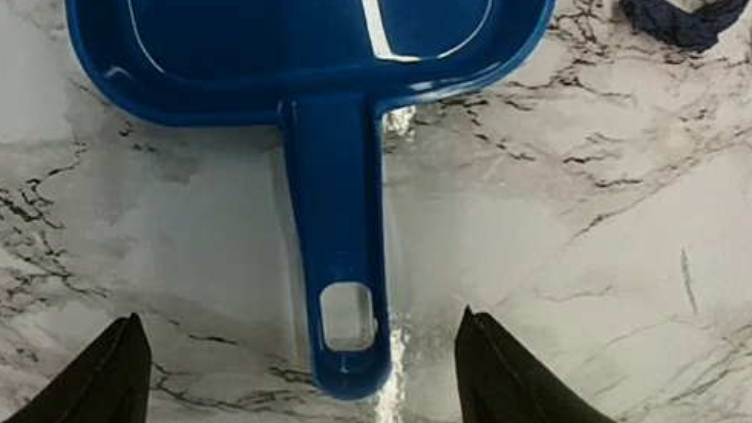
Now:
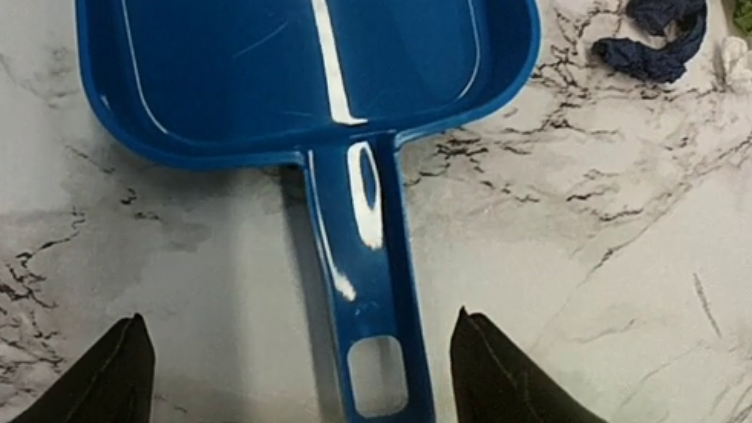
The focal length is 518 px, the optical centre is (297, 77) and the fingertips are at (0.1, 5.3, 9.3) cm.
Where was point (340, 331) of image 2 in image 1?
[314, 275]
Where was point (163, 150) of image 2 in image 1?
[148, 105]
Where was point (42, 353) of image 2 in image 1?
[53, 268]
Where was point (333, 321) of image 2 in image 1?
[307, 265]
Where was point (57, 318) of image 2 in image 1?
[65, 237]
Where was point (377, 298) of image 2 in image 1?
[351, 248]
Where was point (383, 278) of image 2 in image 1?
[359, 231]
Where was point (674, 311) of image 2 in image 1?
[654, 284]
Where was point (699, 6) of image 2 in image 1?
out of view
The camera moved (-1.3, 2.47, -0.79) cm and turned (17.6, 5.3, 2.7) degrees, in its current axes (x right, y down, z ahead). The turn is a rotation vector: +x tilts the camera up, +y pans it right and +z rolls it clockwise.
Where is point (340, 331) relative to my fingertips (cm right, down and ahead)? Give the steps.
Same point in image 1: (314, 275)
Lens distortion: large, but it mostly cancels out here
Corrected for the turn = (314, 275) rotated by (-17.6, -5.3, -2.7) degrees = (280, 489)
Parallax in y = 489 − 331 = 158 px
Pixels from centre = 489 − 77 = 412 px
Depth = (focal length × move down − pixels from centre × move ahead) ÷ parallax = (518 × 2.47 − 412 × (-0.79)) ÷ 158 = (1279.46 − (-325.48)) ÷ 158 = 1604.94 ÷ 158 = 10.2 cm
Right of the camera ≈ 0.9 cm
Down from the camera ≈ 5.5 cm
From the fingertips = (right, down, depth) − fingertips = (0.9, 5.5, 10.2) − (0.1, 5.3, 9.3) = (0.8, 0.2, 0.9) cm
Is that point where the fingertips would close? maybe
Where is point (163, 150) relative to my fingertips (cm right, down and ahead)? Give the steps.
Same point in image 1: (148, 105)
Lens distortion: small
Corrected for the turn = (148, 105) rotated by (-17.6, -5.3, -2.7) degrees = (87, 286)
Parallax in y = 286 − 150 = 136 px
Pixels from centre = 286 − 77 = 209 px
Depth = (focal length × move down − pixels from centre × move ahead) ÷ parallax = (518 × 2.47 − 209 × (-0.79)) ÷ 136 = (1279.46 − (-165.11)) ÷ 136 = 1444.57 ÷ 136 = 10.6 cm
Right of the camera = (x − centre x) × depth ÷ focal length = (163 − 297) × 10.6 ÷ 518 = -2.7 cm
Down from the camera = (y − centre y) × depth ÷ focal length = (150 − 77) × 10.6 ÷ 518 = 1.5 cm
From the fingertips = (right, down, depth) − fingertips = (-2.7, 1.5, 10.6) − (0.1, 5.3, 9.3) = (-2.8, -3.8, 1.3) cm
Is that point where the fingertips would close? no
